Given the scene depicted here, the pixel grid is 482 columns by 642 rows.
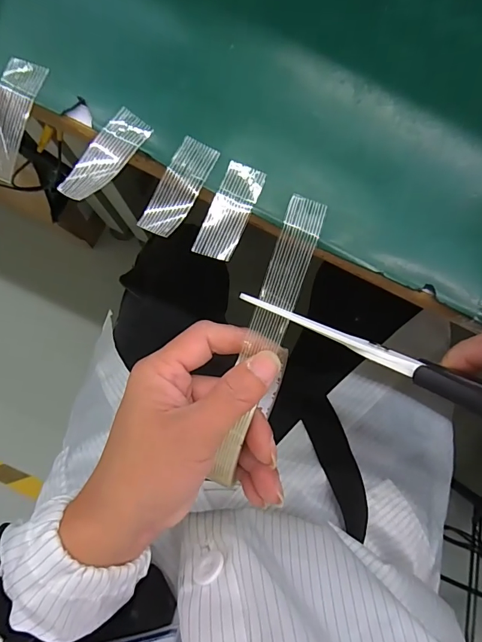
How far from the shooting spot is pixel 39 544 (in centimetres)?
19.0

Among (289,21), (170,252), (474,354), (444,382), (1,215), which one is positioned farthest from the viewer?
(1,215)

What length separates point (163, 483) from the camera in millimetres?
188

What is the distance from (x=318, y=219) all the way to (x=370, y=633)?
215 millimetres

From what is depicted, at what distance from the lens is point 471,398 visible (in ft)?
0.544

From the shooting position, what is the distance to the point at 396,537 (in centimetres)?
33.0

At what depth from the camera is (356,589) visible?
0.733ft

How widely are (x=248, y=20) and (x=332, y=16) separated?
4.6 centimetres

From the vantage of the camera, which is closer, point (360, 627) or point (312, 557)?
point (360, 627)

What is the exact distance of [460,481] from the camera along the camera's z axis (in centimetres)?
85.7

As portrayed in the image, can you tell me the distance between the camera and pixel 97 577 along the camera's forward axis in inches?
7.67

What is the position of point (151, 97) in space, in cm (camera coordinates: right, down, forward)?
(-4.7, -11.8, 21.3)

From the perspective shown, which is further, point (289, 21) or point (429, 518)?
point (429, 518)

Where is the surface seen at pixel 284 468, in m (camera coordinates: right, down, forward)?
(0.037, 0.126, 0.341)

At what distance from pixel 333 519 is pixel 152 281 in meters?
0.306

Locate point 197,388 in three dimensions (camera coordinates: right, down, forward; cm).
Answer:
(-2.6, 3.9, 23.3)

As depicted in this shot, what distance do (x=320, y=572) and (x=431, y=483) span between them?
0.627 feet

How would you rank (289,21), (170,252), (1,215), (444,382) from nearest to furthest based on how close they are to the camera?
(444,382)
(289,21)
(170,252)
(1,215)

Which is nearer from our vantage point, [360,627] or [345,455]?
[360,627]

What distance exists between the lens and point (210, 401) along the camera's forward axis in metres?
0.200

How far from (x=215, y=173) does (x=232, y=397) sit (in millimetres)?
116

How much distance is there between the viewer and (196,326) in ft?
0.749

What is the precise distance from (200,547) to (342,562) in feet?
0.281
